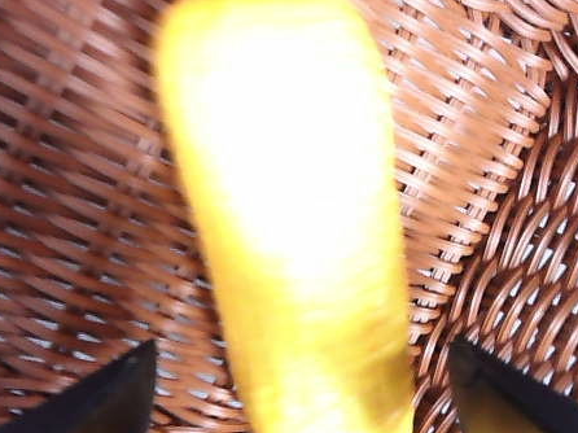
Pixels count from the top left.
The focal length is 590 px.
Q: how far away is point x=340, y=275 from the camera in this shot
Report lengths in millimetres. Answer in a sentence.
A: It's about 135 millimeters away.
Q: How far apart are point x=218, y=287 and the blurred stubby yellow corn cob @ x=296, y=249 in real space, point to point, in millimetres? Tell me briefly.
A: About 25 millimeters apart.
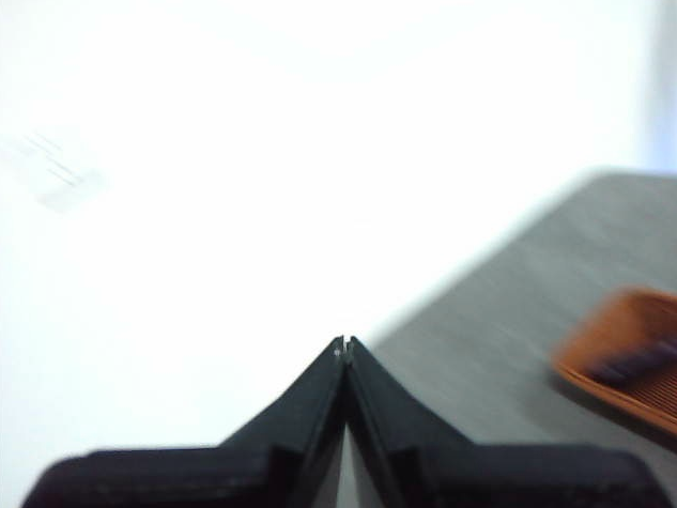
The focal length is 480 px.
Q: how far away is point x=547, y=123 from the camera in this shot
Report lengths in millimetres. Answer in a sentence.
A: It's about 1033 millimeters away.
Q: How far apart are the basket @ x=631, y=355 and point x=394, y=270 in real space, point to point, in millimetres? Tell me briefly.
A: About 429 millimeters apart.
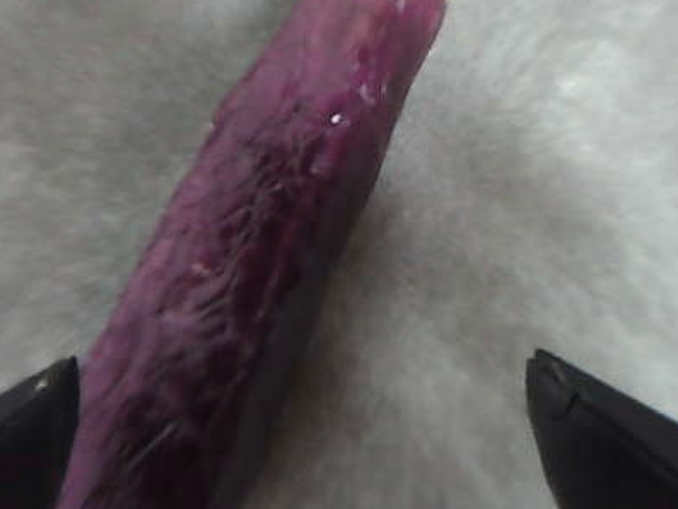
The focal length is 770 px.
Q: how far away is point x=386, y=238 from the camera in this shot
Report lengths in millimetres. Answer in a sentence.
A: It's about 182 millimeters away.
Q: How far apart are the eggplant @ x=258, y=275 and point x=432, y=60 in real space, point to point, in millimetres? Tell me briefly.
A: About 70 millimeters apart.
